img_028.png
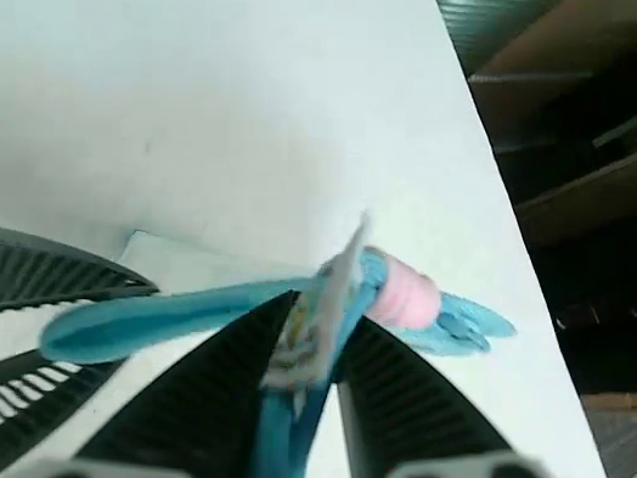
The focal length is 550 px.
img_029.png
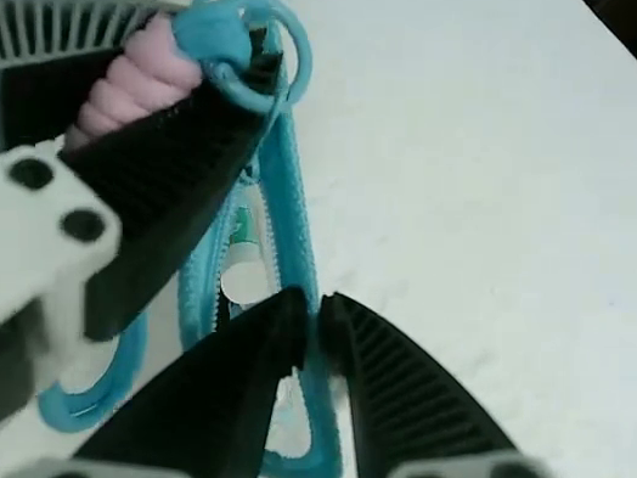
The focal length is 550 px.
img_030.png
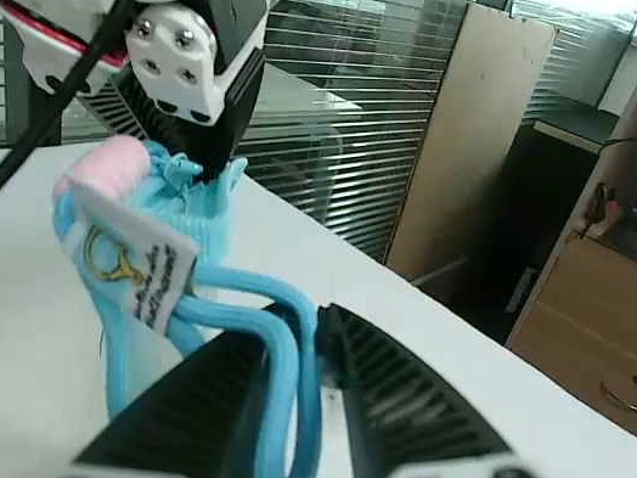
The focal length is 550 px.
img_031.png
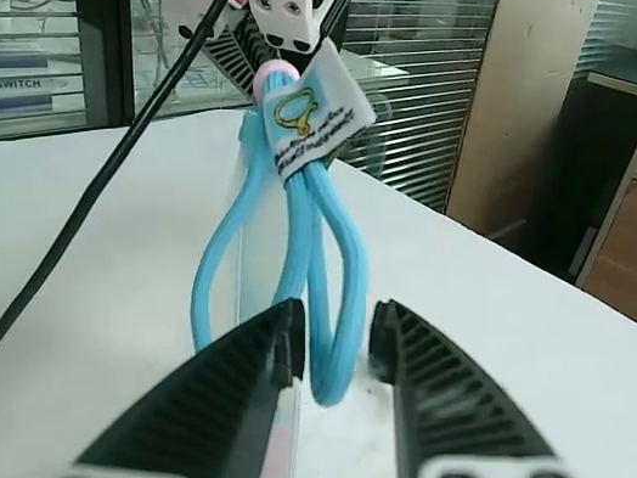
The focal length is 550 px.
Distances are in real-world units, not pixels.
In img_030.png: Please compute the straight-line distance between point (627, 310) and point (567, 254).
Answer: 17 cm
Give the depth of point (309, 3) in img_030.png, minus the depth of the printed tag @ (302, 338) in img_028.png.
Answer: 87 cm
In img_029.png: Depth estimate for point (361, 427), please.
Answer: 10 cm
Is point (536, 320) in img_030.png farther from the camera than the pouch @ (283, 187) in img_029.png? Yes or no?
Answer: yes
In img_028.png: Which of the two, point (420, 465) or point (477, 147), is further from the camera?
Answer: point (477, 147)
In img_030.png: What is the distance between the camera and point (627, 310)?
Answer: 117 cm
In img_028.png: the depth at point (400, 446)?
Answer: 9 cm
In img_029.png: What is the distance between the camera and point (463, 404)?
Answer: 10 cm
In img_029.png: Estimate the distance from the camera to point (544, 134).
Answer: 33 cm
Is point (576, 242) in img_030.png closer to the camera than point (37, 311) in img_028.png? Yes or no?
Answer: no
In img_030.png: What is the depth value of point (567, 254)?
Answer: 125 cm
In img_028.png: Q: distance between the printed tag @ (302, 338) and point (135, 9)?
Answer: 35 cm
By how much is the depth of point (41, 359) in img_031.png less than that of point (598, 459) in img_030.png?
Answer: 6 cm
